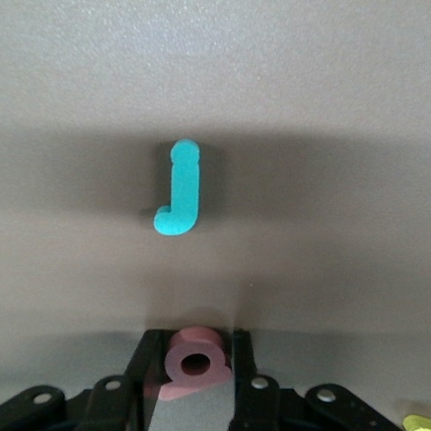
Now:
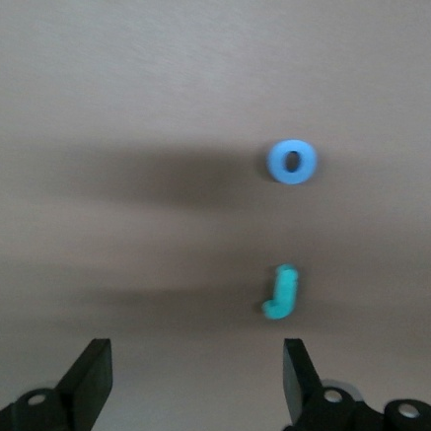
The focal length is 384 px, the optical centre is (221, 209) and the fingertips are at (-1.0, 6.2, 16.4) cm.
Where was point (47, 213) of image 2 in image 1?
out of view
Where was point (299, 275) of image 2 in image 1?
[201, 153]
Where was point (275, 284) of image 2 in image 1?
[171, 178]
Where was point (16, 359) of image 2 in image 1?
out of view
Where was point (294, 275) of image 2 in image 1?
[195, 154]
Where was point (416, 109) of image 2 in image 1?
out of view
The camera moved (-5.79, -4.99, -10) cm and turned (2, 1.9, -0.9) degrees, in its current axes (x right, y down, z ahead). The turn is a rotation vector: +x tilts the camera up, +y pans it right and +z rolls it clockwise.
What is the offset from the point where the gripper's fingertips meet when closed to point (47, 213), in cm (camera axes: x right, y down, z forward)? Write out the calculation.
Match in image 1: out of view, so can't triangulate
Estimated depth ≈ 20.8 cm
Right of the camera = (x - centre x) · depth / focal length = (47 - 221) · 20.8 / 384 = -9.4 cm
Down from the camera = (y - centre y) · depth / focal length = (213 - 209) · 20.8 / 384 = 0.2 cm
From the fingertips = (right, down, depth) - fingertips = (-9.4, 0.2, 20.8) - (-1.0, 6.2, 16.4) = (-8.4, -6.0, 4.4) cm
Would the fingertips close on that exact spot? no
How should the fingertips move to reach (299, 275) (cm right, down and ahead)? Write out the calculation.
Match in image 1: (201, 153)
Lens distortion: small
With the camera's turn undone = (201, 153) rotated by (-2, -1.9, 0.9) degrees = (189, 166)
Disparity in x = 189 - 299 = -110 px
Pixels from centre = 189 - 221 = -32 px
Depth = (focal length · move right - pixels from centre · move ahead) / disparity = (384 · (-5.79) - (-32) · (-10)) / (-110) = (-2223.36 - 320) / (-110) = -2543.36 / (-110) = 23.1 cm
Right of the camera = (x - centre x) · depth / focal length = (299 - 221) · 23.1 / 384 = 4.7 cm
Down from the camera = (y - centre y) · depth / focal length = (275 - 209) · 23.1 / 384 = 4.0 cm
From the fingertips = (right, down, depth) - fingertips = (4.7, 4.0, 23.1) - (-1.0, 6.2, 16.4) = (5.7, -2.2, 6.7) cm
Would the fingertips close on that exact spot? no
